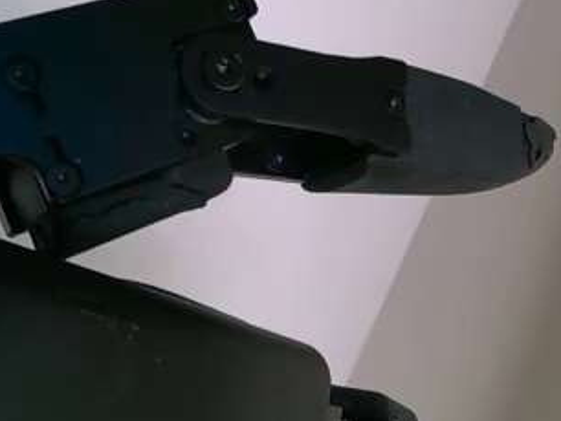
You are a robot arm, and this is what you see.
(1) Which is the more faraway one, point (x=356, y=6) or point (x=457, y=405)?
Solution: point (x=457, y=405)
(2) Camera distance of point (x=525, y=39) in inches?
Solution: 31.9 in
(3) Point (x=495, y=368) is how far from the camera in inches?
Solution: 27.3 in
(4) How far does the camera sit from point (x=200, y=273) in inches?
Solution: 16.3 in
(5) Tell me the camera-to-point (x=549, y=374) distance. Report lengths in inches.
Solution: 27.1 in
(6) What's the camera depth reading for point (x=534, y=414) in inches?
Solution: 26.6 in
